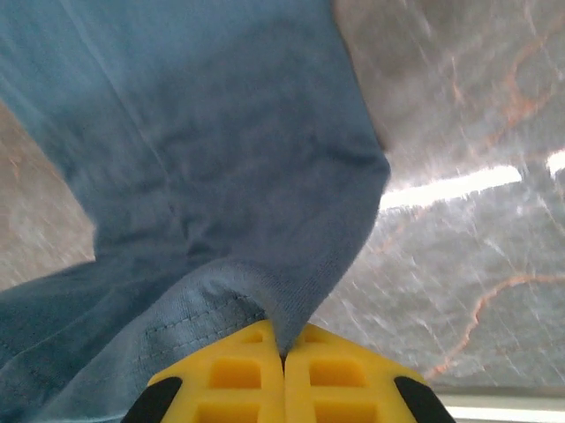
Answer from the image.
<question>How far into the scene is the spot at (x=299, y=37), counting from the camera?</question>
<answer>Approximately 6.0 inches.</answer>
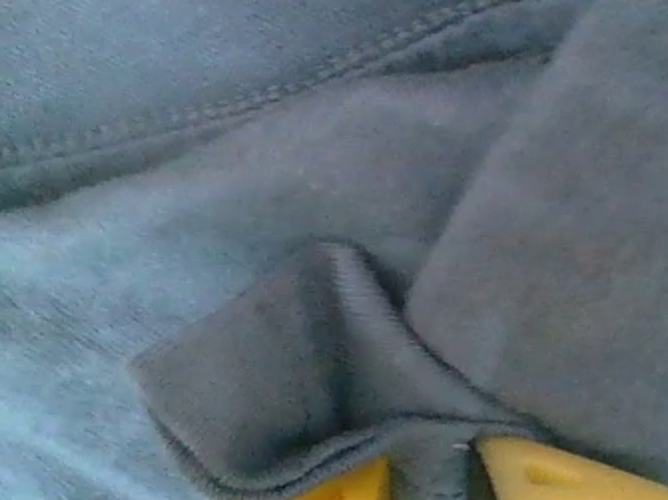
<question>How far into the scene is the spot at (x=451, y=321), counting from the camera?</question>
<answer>Approximately 3.5 inches.</answer>
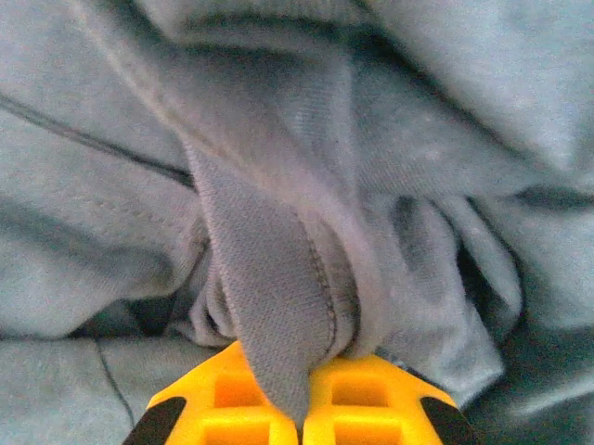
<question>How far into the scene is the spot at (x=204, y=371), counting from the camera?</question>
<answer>Approximately 2.8 inches.</answer>
